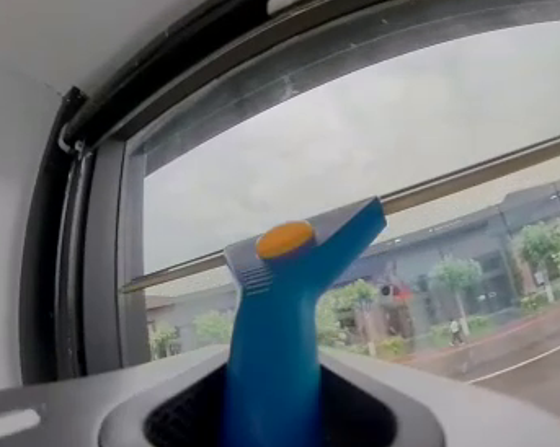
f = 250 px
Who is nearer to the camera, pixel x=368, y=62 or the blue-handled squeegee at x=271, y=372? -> blue-handled squeegee at x=271, y=372
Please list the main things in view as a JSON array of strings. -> ["squeegee", "window", "window frame", "trees", "building", "road", "cloudy sky"]
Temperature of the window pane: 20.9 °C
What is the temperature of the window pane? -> 20.9 °C
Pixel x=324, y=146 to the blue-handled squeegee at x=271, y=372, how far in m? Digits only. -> 0.24
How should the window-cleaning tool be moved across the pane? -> Keep the blade flat against the glass and draw it across with light, even pressure.
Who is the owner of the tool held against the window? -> The photo does not show who owns the tool, so I cannot tell.
